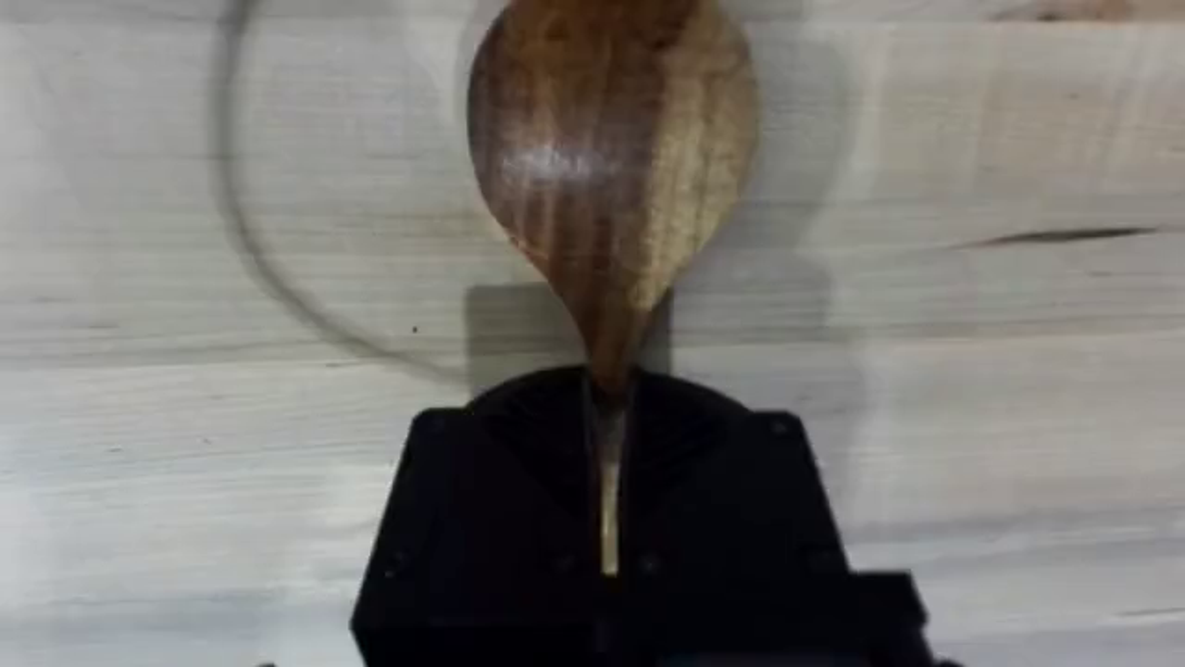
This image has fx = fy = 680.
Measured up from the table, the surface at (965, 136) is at 0.0 cm.
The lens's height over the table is 18.0 cm.
